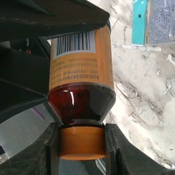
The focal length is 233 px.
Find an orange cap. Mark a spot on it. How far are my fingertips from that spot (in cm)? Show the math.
Where the fingertips would meet: pixel (84, 125), depth ≈ 14.9 cm
Orange cap: pixel (82, 142), depth ≈ 11.7 cm
Forward = object depth - fingertip depth = 11.7 - 14.9 = -3.2 cm
Right of the fingertips ≈ 0.0 cm
Down from the fingertips ≈ 0.5 cm
Distance = √(forward² + right² + down²) = √((-3.2)² + 0.0² + 0.5²) = 3.2 cm
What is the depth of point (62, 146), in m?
0.100
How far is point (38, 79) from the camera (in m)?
0.195
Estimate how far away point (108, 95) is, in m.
0.142
